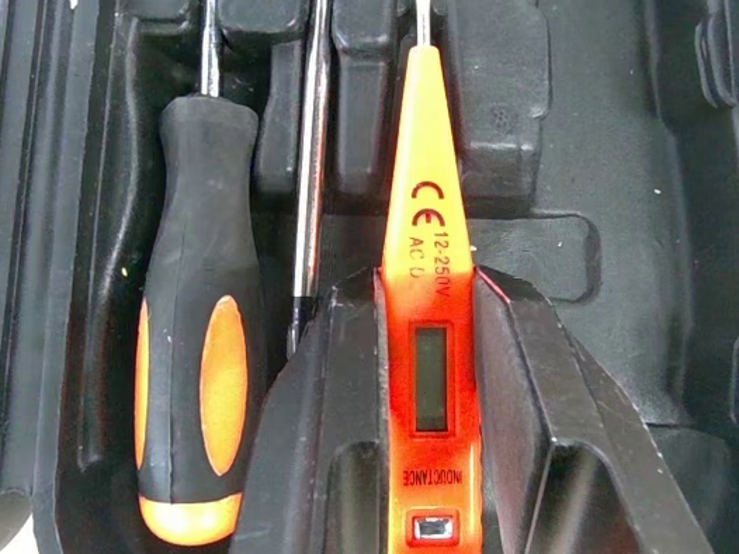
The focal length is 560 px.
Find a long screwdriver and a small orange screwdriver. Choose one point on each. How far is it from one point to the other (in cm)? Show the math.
Long screwdriver: pixel (194, 342), depth ~ 9.4 cm
Small orange screwdriver: pixel (419, 342), depth ~ 9.1 cm
Difference across the image ~ 3.8 cm
Depth difference = 9.4 - 9.1 = 0.3 cm
Straight-line distance = sqrt(difference across the image**2 + depth difference**2) = sqrt(3.8**2 + 0.3**2) = 3.8 cm
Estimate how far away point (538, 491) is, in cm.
6.2
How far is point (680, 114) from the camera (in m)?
0.12
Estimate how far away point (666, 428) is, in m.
0.11
